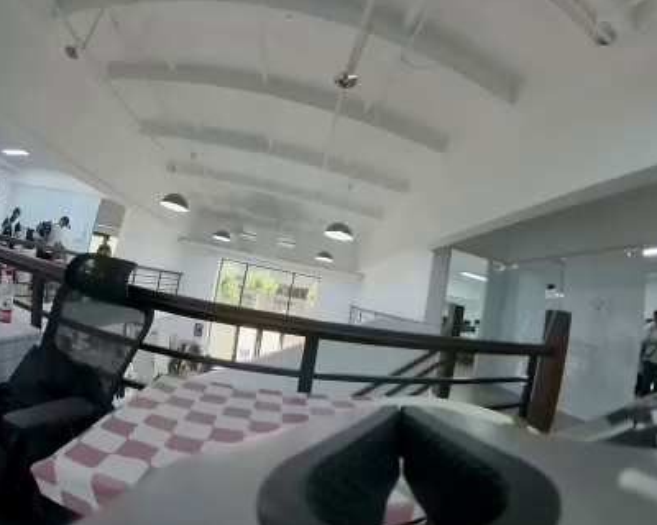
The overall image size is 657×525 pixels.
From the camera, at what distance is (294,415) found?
28.16 inches

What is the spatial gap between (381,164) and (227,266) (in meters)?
4.107

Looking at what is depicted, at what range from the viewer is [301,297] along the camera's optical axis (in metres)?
5.839

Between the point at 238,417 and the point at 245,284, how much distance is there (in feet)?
17.923

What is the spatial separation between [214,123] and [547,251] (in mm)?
5819

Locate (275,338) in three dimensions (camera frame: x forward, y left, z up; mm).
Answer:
(5473, 1222, -1669)

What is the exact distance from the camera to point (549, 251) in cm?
283.8

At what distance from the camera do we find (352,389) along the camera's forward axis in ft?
7.560

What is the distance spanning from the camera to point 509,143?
1.922 meters

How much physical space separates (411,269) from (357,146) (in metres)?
2.297

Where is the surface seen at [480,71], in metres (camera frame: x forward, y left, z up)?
(1.874, -1.385, 1.994)

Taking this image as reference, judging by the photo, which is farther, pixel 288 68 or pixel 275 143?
pixel 275 143

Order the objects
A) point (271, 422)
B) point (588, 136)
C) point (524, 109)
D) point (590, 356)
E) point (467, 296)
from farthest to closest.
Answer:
point (467, 296) > point (590, 356) > point (524, 109) > point (588, 136) > point (271, 422)

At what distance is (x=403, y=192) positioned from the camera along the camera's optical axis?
446.9 centimetres

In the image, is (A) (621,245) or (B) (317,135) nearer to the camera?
(A) (621,245)

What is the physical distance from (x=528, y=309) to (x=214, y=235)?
6.786 m

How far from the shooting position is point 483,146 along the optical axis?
236.6 cm

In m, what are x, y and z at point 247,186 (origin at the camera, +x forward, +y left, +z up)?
(5.245, 1.726, 1.589)

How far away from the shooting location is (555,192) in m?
1.332

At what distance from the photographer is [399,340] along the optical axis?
3.428ft

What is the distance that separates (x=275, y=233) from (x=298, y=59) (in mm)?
3999

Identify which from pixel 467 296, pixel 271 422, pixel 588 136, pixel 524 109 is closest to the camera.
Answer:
pixel 271 422

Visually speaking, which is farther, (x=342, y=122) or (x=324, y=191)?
(x=324, y=191)
